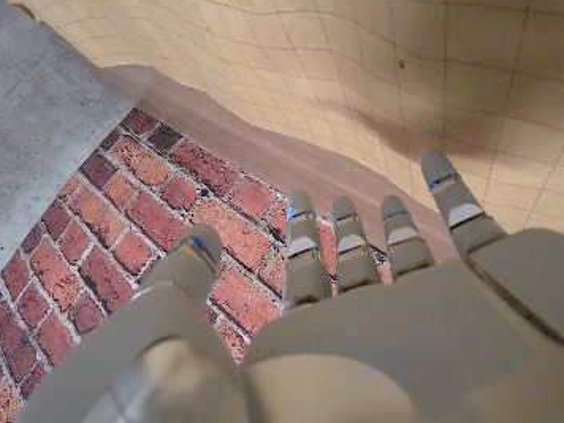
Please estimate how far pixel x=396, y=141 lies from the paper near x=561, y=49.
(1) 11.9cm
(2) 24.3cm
(1) 11.9cm
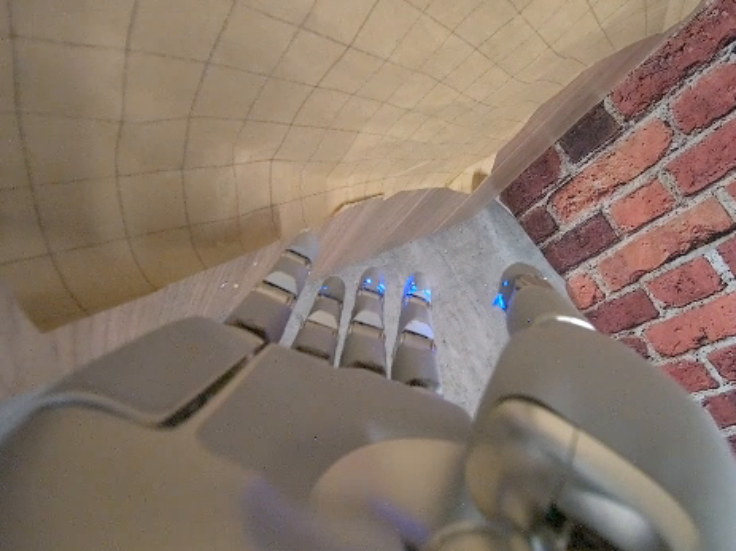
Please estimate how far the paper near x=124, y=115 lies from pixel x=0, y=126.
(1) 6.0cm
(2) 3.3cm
(2) 3.3cm
